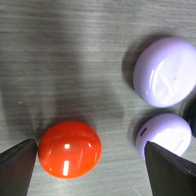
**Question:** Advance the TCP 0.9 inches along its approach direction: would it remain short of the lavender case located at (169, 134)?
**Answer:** no

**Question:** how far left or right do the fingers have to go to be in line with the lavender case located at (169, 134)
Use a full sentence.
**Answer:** Taken left-right from the claw, the lavender case located at (169, 134) is located 6.4 centimeters right.

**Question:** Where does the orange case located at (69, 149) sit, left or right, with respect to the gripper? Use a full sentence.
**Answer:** To grasp the orange case located at (69, 149), the jaws have to slide left.

